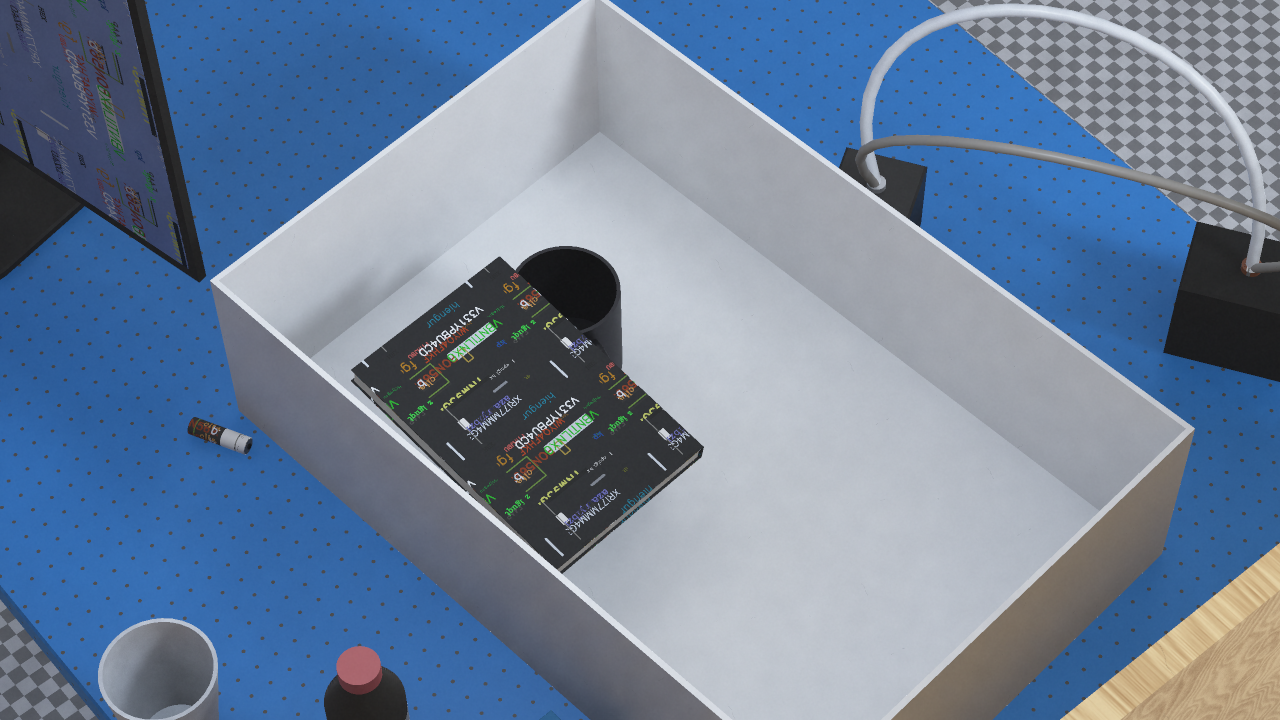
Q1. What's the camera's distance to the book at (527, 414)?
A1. About 2.10 m

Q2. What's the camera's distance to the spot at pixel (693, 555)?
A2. About 2.16 m

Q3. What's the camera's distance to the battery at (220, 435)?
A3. About 2.21 m

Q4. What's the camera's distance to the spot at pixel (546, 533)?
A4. About 2.05 m

